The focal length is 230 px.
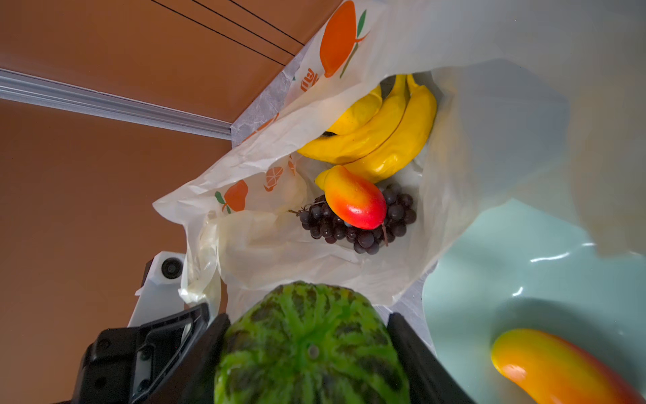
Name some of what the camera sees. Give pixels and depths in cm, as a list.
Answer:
- red-yellow mango (353, 200): 25.0 cm
- bumpy green fruit (311, 349): 6.8 cm

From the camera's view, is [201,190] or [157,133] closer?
[201,190]

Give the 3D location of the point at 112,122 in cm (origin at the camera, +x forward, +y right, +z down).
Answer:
(59.4, -53.0, -18.0)

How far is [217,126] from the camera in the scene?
2.462 ft

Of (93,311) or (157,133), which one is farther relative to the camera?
(157,133)

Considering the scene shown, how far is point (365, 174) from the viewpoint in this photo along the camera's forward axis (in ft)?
0.913

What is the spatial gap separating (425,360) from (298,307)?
0.133 ft

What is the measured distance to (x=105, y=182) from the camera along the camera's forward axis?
1.851ft

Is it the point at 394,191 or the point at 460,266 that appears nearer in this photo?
the point at 460,266

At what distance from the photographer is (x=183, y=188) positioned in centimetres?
17.7

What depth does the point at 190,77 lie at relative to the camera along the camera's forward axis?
1.792 ft

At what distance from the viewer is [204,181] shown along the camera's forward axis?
177mm

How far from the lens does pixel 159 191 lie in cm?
63.6

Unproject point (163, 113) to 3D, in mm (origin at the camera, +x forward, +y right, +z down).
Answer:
(651, -436, -220)

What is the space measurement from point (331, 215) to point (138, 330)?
0.736ft

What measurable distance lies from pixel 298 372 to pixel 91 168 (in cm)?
73.5

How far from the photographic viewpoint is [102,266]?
535mm

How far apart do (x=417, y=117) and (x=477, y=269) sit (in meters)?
0.151
